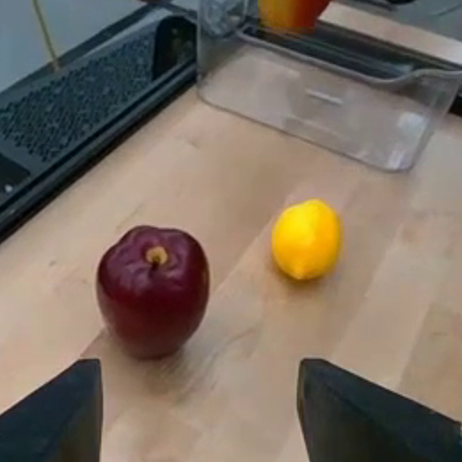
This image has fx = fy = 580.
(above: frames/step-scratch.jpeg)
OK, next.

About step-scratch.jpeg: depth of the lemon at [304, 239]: 41.4 cm
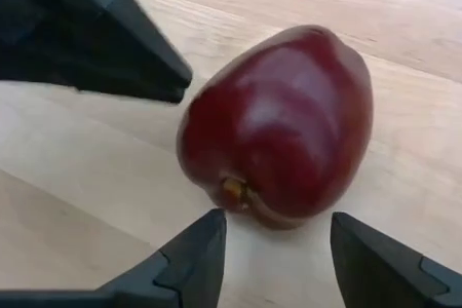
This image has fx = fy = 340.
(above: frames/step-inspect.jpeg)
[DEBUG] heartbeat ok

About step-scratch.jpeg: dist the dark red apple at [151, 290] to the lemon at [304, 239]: 14.4 cm
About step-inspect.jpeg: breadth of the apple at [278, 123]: 8.5 cm
